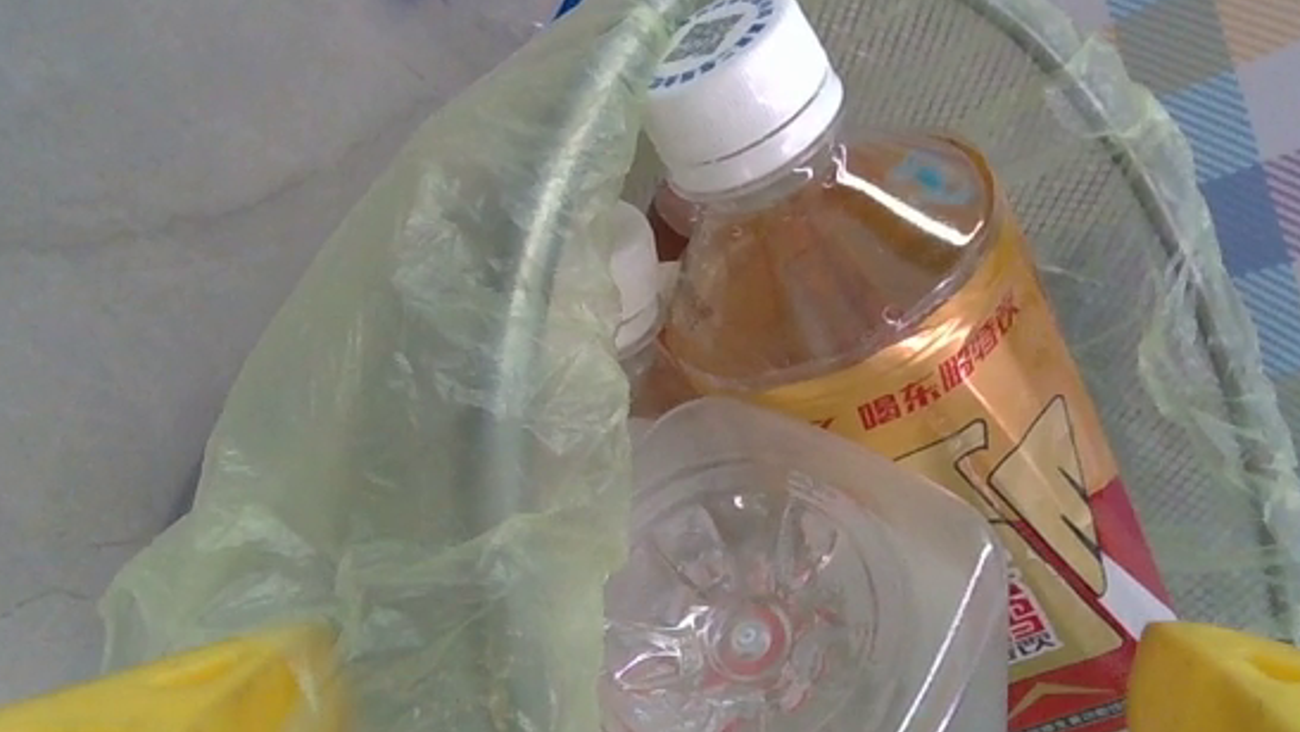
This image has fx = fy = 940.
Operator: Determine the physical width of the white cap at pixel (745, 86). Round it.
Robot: 1 inch
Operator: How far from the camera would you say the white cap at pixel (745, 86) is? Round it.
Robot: 5 inches
